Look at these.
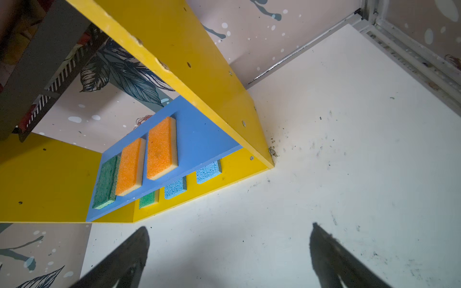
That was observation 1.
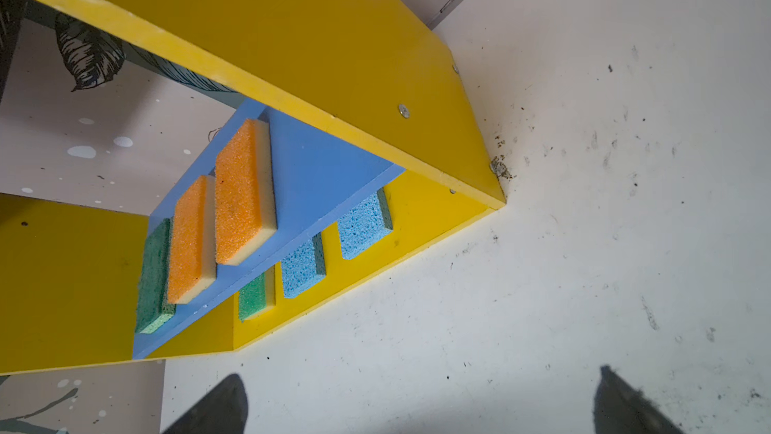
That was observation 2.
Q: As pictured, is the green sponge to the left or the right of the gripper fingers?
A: left
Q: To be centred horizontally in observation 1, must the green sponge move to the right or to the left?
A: right
